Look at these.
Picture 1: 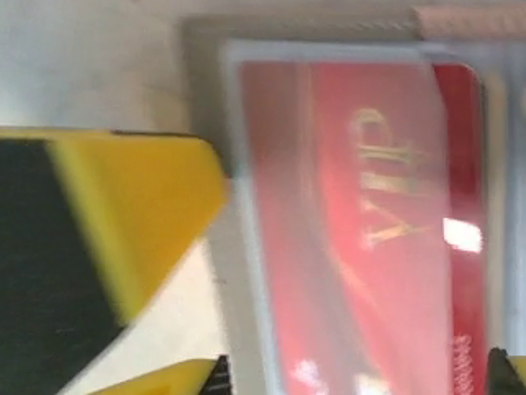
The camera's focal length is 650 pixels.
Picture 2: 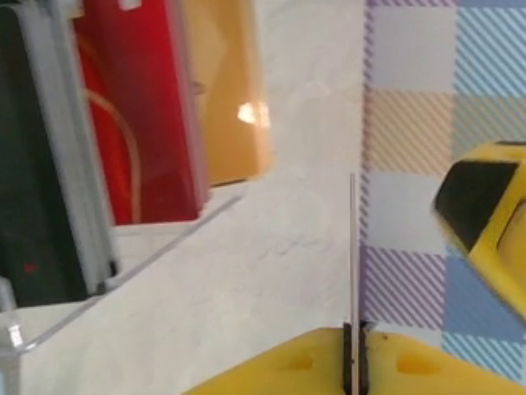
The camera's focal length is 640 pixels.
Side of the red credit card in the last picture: left.
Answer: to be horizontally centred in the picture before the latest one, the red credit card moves left.
